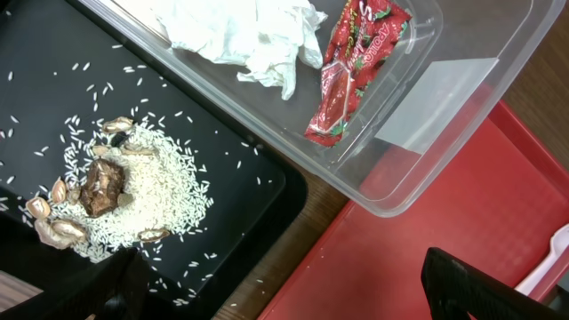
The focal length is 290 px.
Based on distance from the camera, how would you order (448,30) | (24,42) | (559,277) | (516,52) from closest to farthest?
(516,52) → (24,42) → (448,30) → (559,277)

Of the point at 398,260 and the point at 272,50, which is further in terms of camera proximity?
the point at 398,260

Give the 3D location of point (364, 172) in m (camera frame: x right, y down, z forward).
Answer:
(0.073, 0.011, 0.255)

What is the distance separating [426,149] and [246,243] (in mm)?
176

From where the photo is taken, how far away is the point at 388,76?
0.268m

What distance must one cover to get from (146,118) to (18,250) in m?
0.151

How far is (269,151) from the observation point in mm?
263

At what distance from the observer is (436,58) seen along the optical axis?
251mm

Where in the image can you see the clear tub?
[427, 116]

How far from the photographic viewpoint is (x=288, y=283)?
0.296m

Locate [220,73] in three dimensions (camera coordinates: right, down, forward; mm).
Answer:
(-51, -72, 239)

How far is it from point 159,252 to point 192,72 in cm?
18.6

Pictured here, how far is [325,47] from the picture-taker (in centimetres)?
24.4

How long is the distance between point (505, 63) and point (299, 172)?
0.552 feet

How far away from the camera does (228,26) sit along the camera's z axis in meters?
0.201

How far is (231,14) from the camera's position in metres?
0.201

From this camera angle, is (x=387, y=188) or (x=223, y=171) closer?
(x=387, y=188)

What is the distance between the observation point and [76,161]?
23.5 centimetres
